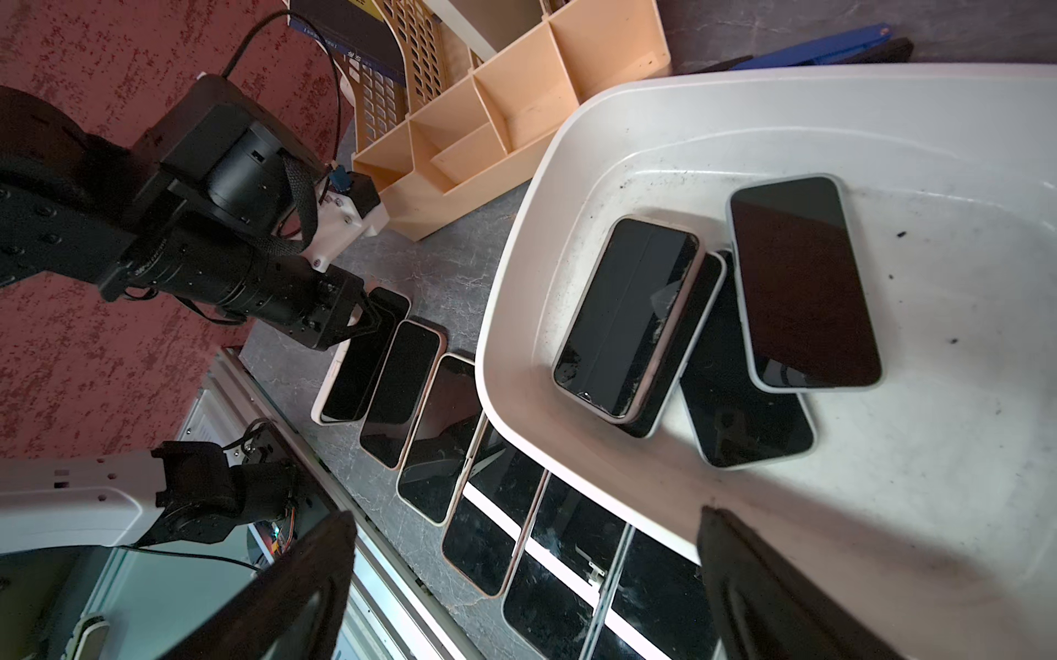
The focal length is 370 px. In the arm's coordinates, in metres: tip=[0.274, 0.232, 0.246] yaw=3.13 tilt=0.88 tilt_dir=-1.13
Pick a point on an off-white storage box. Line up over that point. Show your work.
Off-white storage box: pixel (521, 230)
Going straight down, the gripper lands at: (654, 481)
Gap right in the picture ≈ -0.082 m
Gap up in the picture ≈ 0.184 m
Picture right, in the arm's axes = (cos(yaw), sin(yaw)) = (cos(3.13), sin(3.13)) = (-1.000, 0.012)
Picture up, in the arm's axes = (-sin(yaw), cos(yaw)) = (-0.012, -1.000)
Move = gap right · picture right + gap up · picture up = -0.082 · (-1.000, 0.012) + 0.184 · (-0.012, -1.000) = (0.080, -0.185) m
Target = tip + move = (0.274, 0.232) + (0.080, -0.185) = (0.354, 0.047) m
Distance to move = √(0.080² + (-0.185)²) = 0.202 m
Lined up before moving (within 0.02 m)? 0.202 ≥ 0.02, so no
